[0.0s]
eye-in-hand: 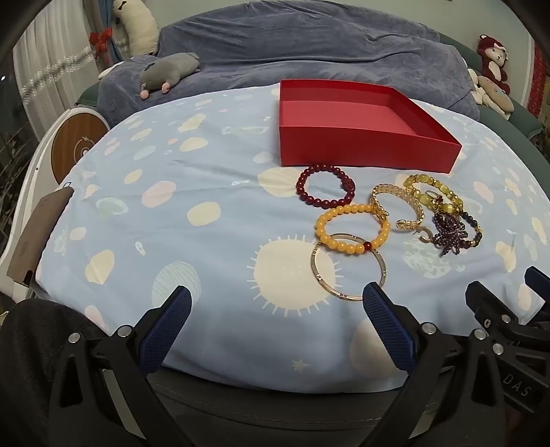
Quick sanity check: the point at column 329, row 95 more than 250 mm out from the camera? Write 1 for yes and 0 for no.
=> 1
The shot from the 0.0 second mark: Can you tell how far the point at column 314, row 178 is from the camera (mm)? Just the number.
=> 220
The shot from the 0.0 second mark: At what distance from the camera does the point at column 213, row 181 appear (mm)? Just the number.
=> 229
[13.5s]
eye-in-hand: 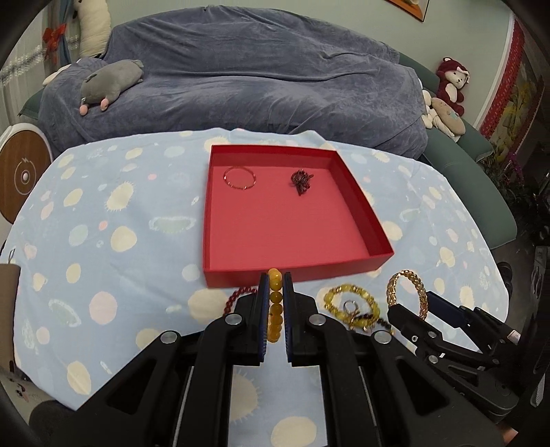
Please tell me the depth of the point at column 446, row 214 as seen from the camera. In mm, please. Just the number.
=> 430
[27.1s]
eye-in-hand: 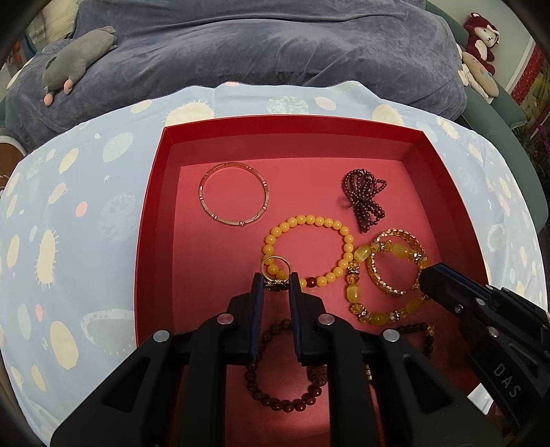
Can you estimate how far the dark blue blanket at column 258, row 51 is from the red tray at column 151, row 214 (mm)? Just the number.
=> 638
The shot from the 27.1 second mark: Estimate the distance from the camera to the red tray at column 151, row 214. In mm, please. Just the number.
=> 114
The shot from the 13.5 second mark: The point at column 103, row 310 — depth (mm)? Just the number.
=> 183
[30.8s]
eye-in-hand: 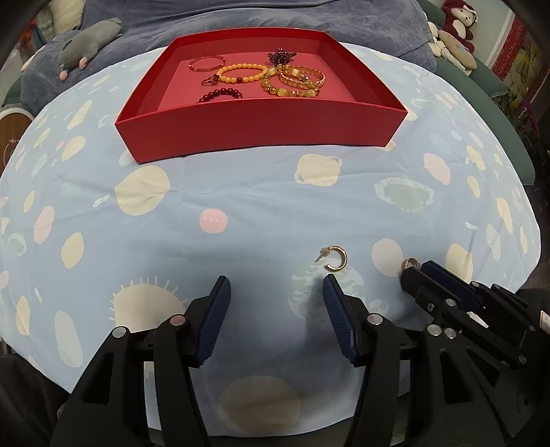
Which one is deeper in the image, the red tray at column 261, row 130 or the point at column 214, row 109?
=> red tray at column 261, row 130
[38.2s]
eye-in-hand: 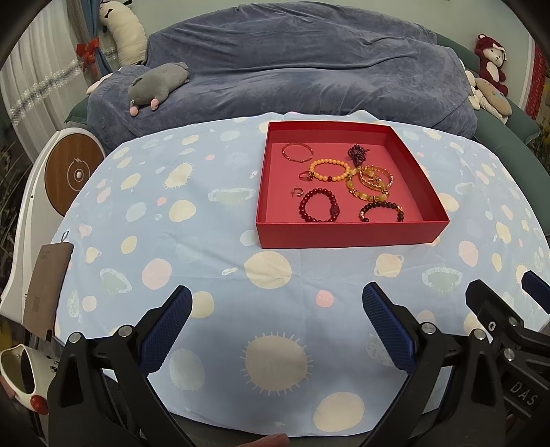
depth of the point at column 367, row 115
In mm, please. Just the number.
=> 447
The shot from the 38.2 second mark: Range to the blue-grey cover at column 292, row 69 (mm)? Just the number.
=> 942
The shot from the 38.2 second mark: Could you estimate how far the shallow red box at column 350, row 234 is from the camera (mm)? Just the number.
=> 224
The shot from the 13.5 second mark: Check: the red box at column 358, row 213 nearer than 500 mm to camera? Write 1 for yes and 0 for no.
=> 1
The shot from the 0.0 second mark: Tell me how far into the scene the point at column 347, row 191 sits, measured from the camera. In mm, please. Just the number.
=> 202
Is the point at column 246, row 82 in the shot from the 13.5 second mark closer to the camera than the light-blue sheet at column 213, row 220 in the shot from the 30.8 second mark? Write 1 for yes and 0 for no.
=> 0
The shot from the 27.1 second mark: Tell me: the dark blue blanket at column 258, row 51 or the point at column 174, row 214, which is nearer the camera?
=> point at column 174, row 214
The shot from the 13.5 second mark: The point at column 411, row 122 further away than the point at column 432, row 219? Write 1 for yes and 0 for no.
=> 1
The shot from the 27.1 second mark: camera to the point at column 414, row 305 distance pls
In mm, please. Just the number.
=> 135
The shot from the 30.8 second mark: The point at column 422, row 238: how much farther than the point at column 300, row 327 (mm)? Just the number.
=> 31
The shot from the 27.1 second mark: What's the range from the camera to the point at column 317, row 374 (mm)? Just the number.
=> 111
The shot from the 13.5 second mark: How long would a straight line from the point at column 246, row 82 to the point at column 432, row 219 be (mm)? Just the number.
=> 974
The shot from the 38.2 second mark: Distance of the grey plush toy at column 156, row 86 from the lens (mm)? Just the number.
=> 776
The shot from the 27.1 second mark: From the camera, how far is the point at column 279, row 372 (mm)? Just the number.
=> 115
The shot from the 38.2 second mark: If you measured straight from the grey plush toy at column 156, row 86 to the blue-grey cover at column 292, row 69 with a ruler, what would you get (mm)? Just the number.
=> 729
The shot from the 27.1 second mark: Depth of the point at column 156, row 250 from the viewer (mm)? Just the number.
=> 116
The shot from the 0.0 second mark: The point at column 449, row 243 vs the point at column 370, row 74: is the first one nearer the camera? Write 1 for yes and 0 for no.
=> 1
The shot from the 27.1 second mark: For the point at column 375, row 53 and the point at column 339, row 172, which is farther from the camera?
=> point at column 375, row 53
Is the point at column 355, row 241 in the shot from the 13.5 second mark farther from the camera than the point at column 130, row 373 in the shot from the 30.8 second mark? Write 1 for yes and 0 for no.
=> 1
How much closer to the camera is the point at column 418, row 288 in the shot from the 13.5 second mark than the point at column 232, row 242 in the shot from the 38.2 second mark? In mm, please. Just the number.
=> 95
